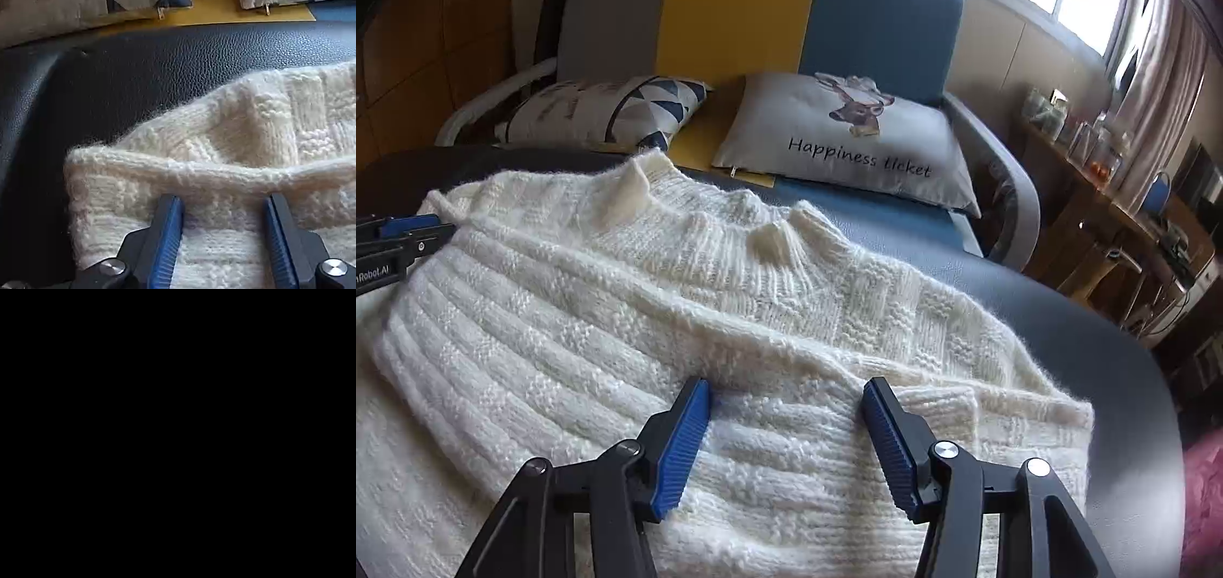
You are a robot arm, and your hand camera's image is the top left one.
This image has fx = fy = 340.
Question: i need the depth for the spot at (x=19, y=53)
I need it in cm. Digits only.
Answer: 25.1

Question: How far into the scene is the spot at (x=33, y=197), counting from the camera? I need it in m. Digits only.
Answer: 0.165

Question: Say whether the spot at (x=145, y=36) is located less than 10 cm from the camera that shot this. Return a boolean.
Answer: False

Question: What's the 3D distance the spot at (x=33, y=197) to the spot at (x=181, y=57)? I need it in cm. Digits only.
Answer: 12.4

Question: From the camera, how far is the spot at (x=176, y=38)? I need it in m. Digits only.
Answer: 0.222

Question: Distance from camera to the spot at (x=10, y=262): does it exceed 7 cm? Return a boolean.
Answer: True

